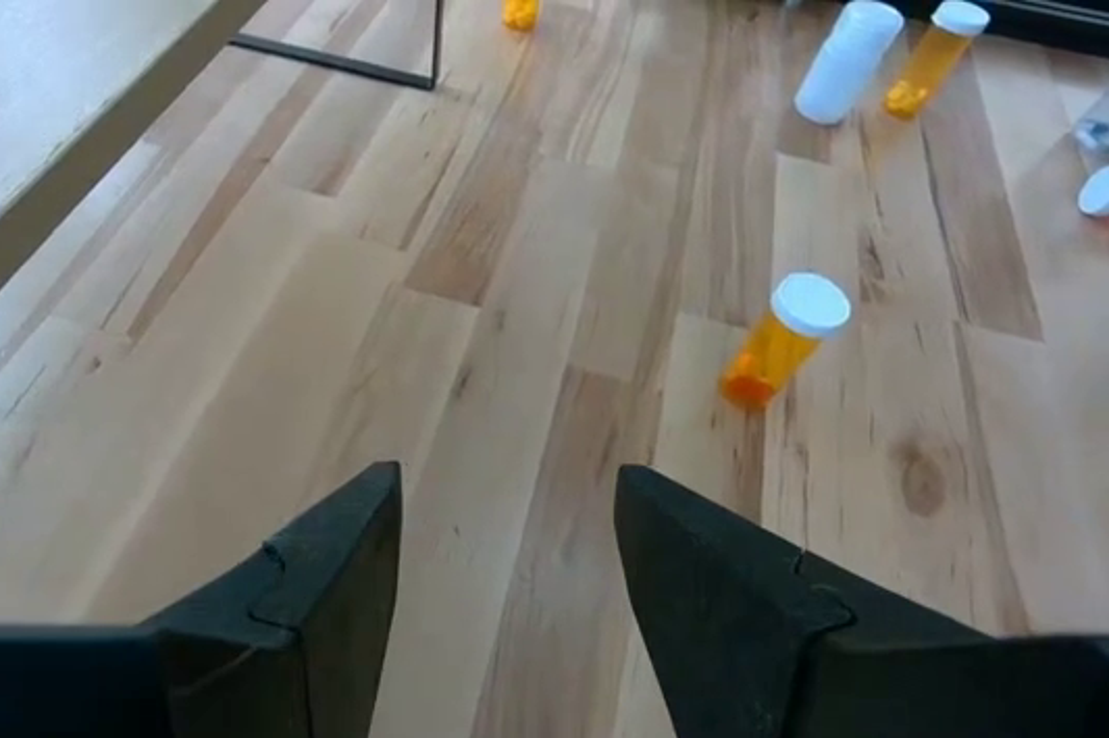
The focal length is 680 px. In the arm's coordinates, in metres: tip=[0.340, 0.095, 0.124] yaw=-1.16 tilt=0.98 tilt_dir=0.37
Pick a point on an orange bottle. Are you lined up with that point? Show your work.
Orange bottle: at (783, 339)
Where the gripper would land, going straight down: (468, 684)
Offset right in the image ≈ 0.118 m
Offset up in the image ≈ 0.114 m
Image right, in the arm's axes = (cos(yaw), sin(yaw)) = (cos(-1.16), sin(-1.16)) = (0.399, -0.917)
Image up, in the arm's axes = (-sin(yaw), cos(yaw)) = (0.917, 0.399)
Move = offset right × image right + offset up × image up = 0.118 × (0.399, -0.917) + 0.114 × (0.917, 0.399) = (0.152, -0.063) m
Target = tip + move = (0.340, 0.095) + (0.152, -0.063) = (0.492, 0.032) m
Distance to move = √(0.152² + (-0.063)²) = 0.165 m
Lined up (within 0.02 m)? 0.165 ≥ 0.02, so no
